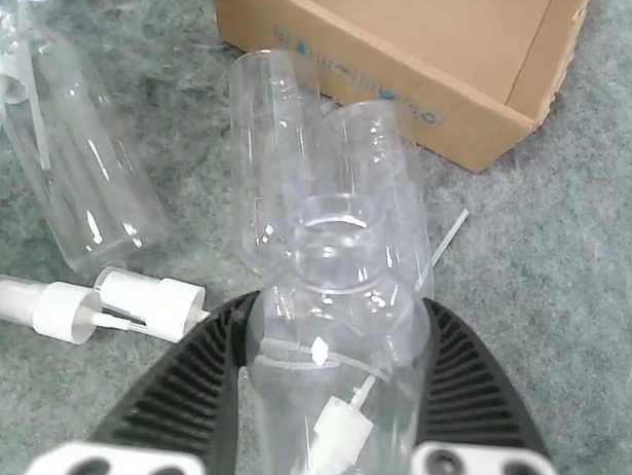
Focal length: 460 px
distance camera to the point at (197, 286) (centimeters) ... 21.3
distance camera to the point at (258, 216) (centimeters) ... 19.5
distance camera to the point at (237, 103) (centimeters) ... 20.8
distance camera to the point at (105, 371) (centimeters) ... 20.0
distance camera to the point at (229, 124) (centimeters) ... 23.6
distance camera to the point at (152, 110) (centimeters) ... 23.3
